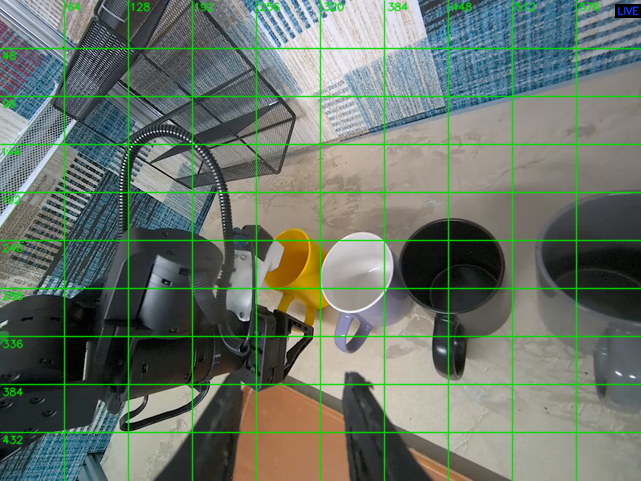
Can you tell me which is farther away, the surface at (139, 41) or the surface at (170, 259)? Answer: surface at (139, 41)
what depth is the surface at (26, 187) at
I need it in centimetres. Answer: 43.1
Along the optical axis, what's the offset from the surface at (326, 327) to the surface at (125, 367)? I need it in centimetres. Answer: -21.3
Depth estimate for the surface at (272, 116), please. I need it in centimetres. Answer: 52.5
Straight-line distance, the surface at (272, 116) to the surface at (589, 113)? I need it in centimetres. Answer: 44.8
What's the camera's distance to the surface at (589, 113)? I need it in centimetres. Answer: 33.0
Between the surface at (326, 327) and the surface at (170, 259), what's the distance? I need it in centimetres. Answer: 26.5
